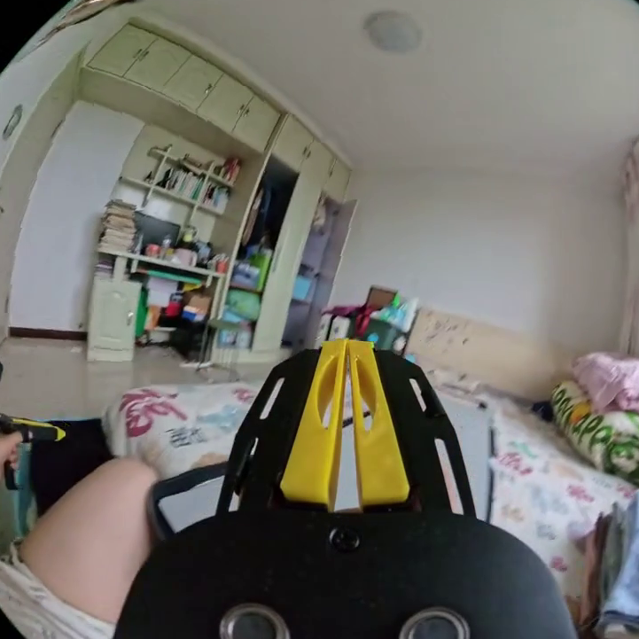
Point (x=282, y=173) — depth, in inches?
121.6 inches
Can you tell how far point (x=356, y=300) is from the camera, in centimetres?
336.7 centimetres
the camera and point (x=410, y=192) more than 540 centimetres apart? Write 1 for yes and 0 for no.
0
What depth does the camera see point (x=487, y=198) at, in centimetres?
247.5 centimetres
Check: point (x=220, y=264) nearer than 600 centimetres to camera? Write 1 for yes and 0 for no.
1
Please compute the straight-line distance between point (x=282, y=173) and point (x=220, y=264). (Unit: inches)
59.3 inches
